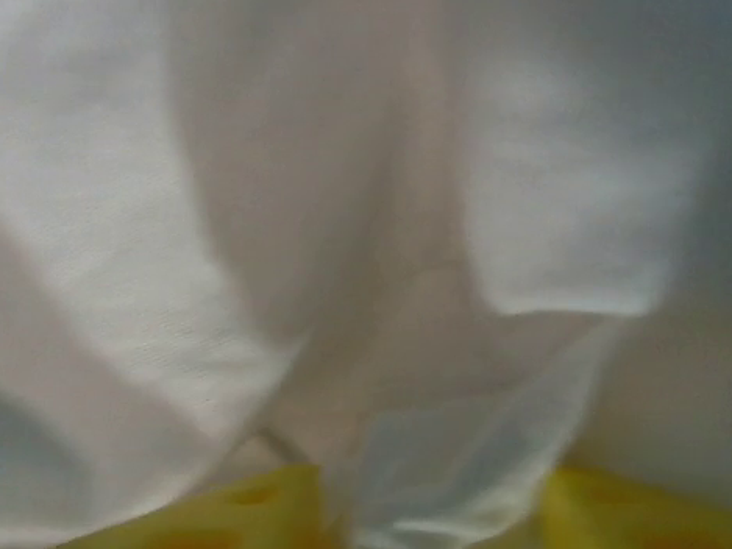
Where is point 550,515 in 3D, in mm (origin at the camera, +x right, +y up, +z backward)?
(25, -33, -83)

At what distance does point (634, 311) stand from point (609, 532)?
31 millimetres

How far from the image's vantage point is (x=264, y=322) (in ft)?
0.289

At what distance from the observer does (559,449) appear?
0.081m

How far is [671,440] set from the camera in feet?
0.274

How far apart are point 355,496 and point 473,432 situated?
0.018 m

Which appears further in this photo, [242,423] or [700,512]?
[242,423]

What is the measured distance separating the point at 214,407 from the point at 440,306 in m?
0.037

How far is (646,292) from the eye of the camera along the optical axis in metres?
0.083

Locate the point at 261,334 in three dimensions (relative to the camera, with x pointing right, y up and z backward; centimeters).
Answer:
(-1.5, -0.9, -8.9)

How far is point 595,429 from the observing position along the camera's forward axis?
8.3 centimetres

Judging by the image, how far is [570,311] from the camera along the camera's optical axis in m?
0.084

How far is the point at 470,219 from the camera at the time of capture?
0.083 metres

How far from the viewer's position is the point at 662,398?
83 millimetres

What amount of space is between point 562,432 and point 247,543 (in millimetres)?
43

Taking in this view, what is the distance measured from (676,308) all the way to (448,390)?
0.034 meters

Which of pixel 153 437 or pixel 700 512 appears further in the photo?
pixel 153 437

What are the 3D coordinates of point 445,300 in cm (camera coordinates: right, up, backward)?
(1.1, -0.4, -8.5)

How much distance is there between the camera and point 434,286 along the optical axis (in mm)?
85

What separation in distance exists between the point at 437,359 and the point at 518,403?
0.042 ft
